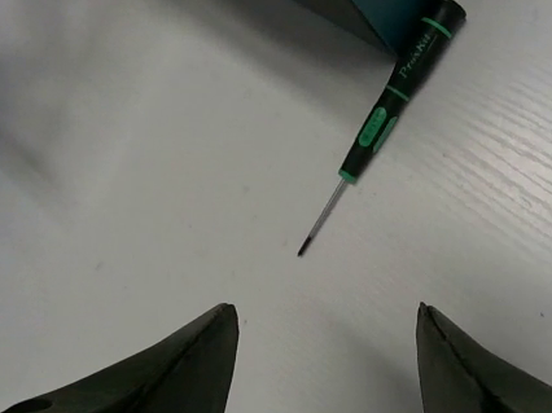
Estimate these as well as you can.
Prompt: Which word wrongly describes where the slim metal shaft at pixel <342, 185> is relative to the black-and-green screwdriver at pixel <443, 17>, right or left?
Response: right

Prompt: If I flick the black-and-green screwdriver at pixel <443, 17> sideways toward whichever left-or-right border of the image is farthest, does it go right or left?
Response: left

